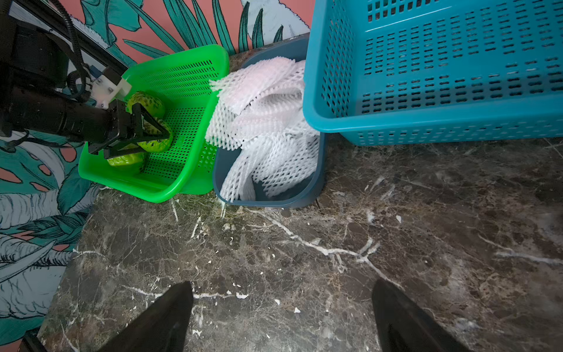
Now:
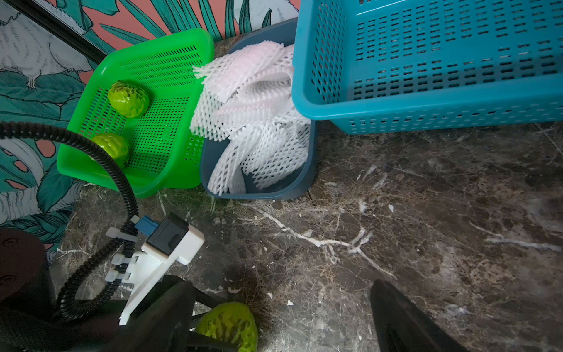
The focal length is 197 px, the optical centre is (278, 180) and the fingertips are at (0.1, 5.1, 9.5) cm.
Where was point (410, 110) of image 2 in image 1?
[418, 124]
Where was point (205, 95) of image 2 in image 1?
[219, 106]
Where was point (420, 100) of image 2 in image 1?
[428, 115]
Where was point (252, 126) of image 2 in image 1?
[264, 136]
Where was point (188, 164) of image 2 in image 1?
[201, 171]
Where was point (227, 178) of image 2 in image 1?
[238, 185]
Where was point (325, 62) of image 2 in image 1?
[335, 77]
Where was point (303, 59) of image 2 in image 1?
[313, 74]
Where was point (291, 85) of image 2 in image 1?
[301, 99]
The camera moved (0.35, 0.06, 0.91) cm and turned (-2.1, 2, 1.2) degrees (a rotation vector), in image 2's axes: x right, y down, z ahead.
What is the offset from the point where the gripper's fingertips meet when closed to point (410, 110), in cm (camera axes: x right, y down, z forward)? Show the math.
In image 1: (418, 124)
Lens distortion: small
Corrected for the turn = (418, 124) rotated by (2.1, -2, -1.2) degrees = (408, 115)
Parallax in y = 115 - 110 = 5 px, too small to triangulate
Depth by eye ≈ 15.3 cm
Right of the camera ≈ 10.3 cm
Down from the camera ≈ -5.1 cm
From the fingertips = (right, down, depth) - fingertips = (10.3, -5.1, 15.3) - (0.1, 5.1, 9.5) = (10.2, -10.2, 5.8) cm
Would closing now pinch that exact spot? no
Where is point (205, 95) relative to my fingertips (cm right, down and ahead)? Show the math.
In image 1: (219, 106)
Lens distortion: small
Corrected for the turn = (219, 106) rotated by (2.1, -2, -1.2) degrees = (209, 98)
Parallax in x = 209 - 205 = 4 px, too small to triangulate
Depth by eye ≈ 26.9 cm
Right of the camera ≈ -10.1 cm
Down from the camera ≈ -10.9 cm
From the fingertips = (right, down, depth) - fingertips = (-10.1, -10.9, 26.9) - (0.1, 5.1, 9.5) = (-10.2, -16.0, 17.4) cm
Would closing now pinch that exact spot? no
